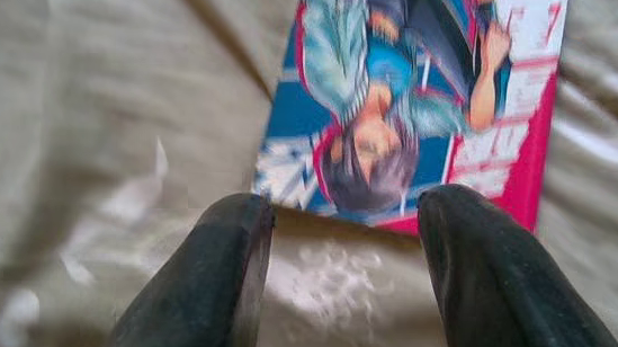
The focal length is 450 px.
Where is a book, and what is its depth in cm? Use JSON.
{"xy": [415, 86], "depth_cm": 23.1}
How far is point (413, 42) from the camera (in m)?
0.23
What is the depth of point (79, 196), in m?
0.23
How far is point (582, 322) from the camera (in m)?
0.06
